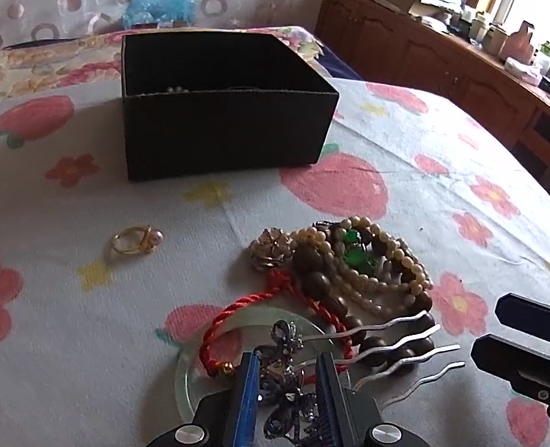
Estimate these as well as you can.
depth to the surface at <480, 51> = 131.3 centimeters
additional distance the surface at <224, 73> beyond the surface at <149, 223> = 10.9 centimeters
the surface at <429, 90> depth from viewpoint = 146.4 centimeters
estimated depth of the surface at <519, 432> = 13.6 centimeters
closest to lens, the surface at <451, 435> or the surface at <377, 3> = the surface at <451, 435>
